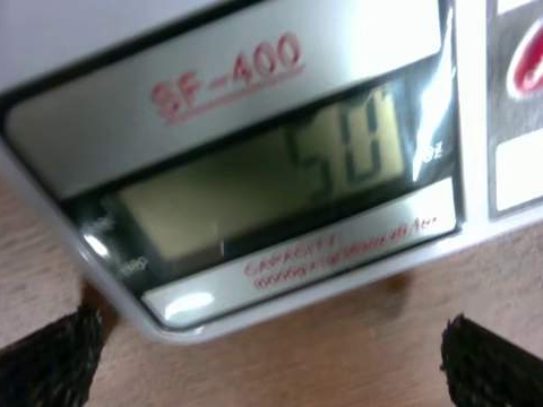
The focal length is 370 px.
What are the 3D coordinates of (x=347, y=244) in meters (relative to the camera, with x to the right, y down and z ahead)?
(0.015, 0.008, 0.074)

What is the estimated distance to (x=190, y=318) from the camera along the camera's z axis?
0.259ft

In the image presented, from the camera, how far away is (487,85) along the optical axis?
60mm

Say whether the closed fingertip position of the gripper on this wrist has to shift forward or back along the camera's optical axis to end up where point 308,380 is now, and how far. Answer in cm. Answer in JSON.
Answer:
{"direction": "forward", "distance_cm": 2.0}

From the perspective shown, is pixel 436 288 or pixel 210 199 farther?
pixel 436 288

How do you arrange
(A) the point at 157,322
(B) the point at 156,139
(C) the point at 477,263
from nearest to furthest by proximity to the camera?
(B) the point at 156,139 → (A) the point at 157,322 → (C) the point at 477,263

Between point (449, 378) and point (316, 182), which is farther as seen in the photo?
point (449, 378)

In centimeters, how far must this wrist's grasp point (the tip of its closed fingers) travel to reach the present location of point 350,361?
3.3

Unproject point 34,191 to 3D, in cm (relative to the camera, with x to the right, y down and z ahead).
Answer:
(-3.8, -0.2, 5.9)

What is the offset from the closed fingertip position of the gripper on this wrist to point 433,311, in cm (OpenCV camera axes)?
(4.7, -0.2, 1.2)

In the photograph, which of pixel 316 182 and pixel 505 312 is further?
pixel 505 312

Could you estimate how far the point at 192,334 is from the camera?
3.22 inches

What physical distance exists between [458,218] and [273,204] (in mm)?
39

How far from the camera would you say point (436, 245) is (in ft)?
0.255

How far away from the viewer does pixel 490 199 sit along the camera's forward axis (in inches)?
2.87

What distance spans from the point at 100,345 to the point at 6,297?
26mm

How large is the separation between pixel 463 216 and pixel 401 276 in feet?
0.104

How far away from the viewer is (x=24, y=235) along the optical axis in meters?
0.085

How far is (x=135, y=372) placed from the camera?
0.108m

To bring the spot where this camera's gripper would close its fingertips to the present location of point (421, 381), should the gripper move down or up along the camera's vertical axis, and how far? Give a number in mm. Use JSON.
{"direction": "down", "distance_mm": 26}

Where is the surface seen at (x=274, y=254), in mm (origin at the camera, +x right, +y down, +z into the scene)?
(1, 10, 73)

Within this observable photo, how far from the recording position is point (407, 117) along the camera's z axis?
0.061m

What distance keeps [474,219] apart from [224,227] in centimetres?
5.2

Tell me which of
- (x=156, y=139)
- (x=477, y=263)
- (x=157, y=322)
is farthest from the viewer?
(x=477, y=263)

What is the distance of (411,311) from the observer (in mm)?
107

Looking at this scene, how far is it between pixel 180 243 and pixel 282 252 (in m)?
0.020
